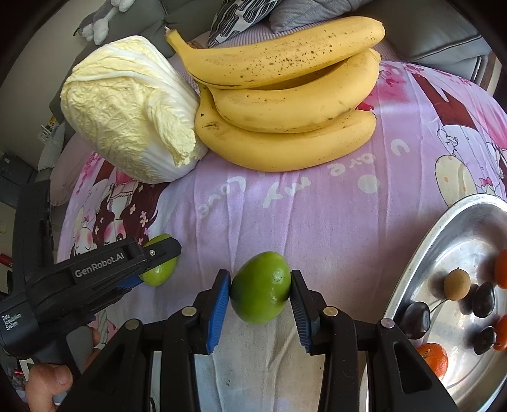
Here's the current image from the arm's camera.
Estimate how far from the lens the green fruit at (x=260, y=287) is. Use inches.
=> 4.1
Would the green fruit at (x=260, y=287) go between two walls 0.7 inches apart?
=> No.
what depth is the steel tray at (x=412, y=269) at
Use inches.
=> 3.5
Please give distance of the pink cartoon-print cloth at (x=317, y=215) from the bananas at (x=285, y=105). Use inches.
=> 3.5
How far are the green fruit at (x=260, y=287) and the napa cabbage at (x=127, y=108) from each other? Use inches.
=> 5.8
